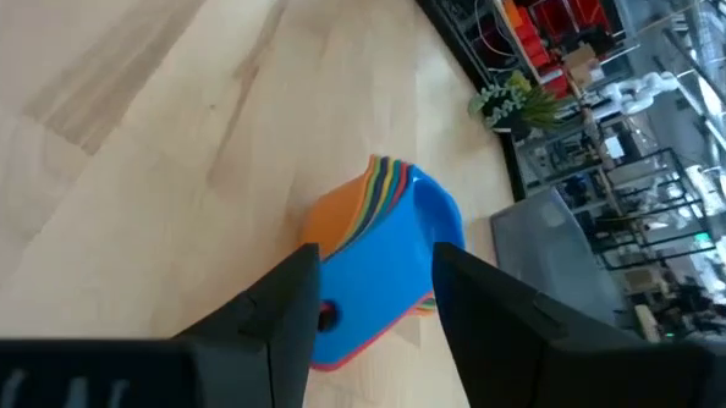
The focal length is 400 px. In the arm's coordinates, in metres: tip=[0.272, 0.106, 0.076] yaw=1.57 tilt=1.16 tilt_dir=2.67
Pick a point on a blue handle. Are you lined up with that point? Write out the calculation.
Blue handle: at (347, 334)
Where the gripper would land if lowered vertically: (202, 320)
Error right in the image ≈ 0.021 m
Error up in the image ≈ -0.012 m
Image right, in the arm's axes = (cos(yaw), sin(yaw)) = (cos(1.57), sin(1.57)) = (0.001, 1.000)
Image up, in the arm's axes = (-sin(yaw), cos(yaw)) = (-1.000, 0.001)
Move = error right * image right + error up * image up = 0.021 * (0.001, 1.000) + (-0.012) * (-1.000, 0.001) = (0.012, 0.021) m
New position = tip + move = (0.272, 0.106) + (0.012, 0.021) = (0.284, 0.127) m
Length of the move = sqrt(0.012^2 + 0.021^2) = 0.024 m
Lined up (within 0.02 m)? 0.024 >= 0.02, so no
